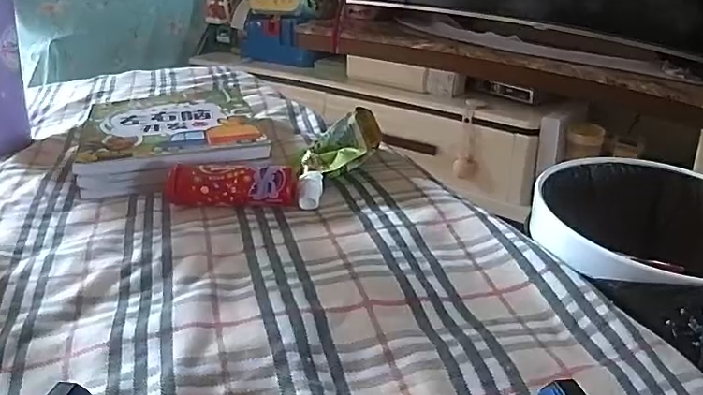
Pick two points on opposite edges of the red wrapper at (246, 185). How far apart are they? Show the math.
Actual size: about 9.6 cm
Edges: (165, 185), (297, 185)
Apparent size = 297 - 165 = 132 px
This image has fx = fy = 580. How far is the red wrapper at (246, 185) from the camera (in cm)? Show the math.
Distance = focal length * actual size / apparent size = 580 * 9.6 / 132 = 42.2 cm
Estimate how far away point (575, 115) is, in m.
1.246
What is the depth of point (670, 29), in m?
1.076
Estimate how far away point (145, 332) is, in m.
0.280
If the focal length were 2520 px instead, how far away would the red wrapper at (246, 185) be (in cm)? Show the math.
Distance = focal length * actual size / apparent size = 2520 * 9.6 / 132 = 183.3 cm
